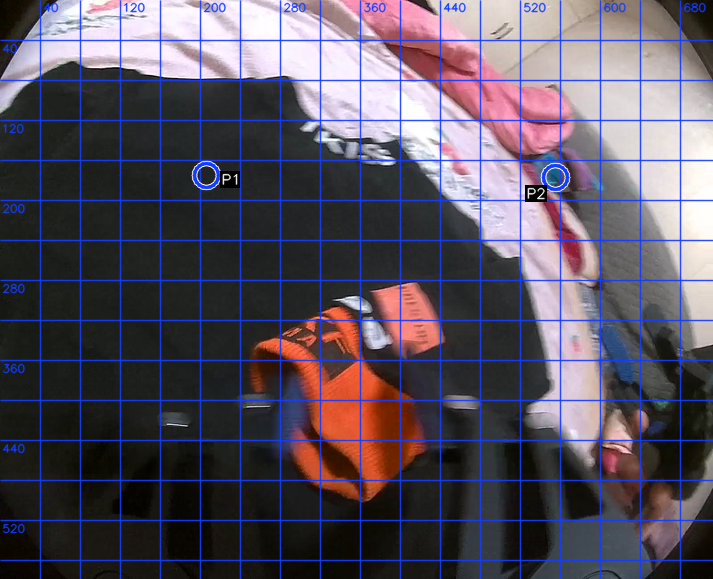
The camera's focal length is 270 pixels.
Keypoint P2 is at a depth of 997 mm.
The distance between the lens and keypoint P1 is 119 mm.
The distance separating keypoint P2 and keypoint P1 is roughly 1434 mm.
